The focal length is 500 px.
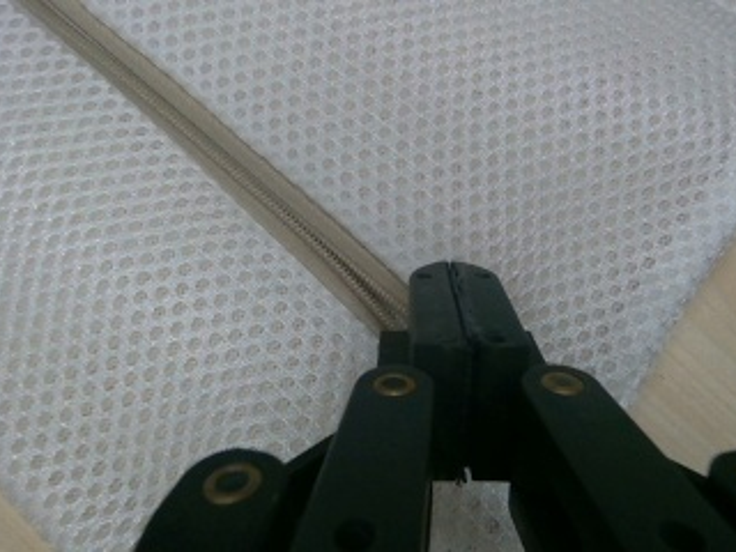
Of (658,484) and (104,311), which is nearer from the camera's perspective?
(658,484)

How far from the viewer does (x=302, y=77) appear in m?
0.13

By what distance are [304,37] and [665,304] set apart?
113 millimetres

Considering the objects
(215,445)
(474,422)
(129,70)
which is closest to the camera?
(474,422)

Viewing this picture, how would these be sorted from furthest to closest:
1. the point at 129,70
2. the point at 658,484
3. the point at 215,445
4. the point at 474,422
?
the point at 129,70
the point at 215,445
the point at 474,422
the point at 658,484

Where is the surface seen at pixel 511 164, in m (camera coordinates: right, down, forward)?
(0.031, -0.024, 0.107)

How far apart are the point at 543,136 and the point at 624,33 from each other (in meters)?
0.04

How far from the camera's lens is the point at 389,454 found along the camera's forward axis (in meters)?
0.06

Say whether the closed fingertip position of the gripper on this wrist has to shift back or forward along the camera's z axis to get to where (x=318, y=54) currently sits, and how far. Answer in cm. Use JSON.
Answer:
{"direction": "forward", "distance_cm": 2.1}

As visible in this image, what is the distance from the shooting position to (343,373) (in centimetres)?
9.5

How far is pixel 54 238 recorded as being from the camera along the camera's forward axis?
0.11m

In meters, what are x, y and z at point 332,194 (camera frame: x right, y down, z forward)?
(-0.007, -0.017, 0.107)

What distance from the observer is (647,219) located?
0.10 metres

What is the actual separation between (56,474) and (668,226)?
0.435 ft

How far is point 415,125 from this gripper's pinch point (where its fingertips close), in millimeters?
41

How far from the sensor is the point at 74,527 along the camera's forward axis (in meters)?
0.10

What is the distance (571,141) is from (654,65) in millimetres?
30

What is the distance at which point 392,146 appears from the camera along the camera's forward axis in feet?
0.36

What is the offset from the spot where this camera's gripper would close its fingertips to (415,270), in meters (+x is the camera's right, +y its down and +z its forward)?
(-0.009, -0.008, -0.018)

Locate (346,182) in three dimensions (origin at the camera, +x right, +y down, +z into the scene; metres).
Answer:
(-0.004, -0.020, 0.108)

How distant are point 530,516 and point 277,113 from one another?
0.11 metres

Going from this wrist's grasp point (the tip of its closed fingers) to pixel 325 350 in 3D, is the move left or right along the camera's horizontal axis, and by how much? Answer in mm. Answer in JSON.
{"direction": "left", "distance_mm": 26}

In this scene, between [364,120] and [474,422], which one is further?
[364,120]

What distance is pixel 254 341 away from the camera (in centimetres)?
9.8

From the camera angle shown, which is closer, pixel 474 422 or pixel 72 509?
pixel 474 422

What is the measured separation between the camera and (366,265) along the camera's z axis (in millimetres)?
101

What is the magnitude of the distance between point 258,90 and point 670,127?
9.8 cm
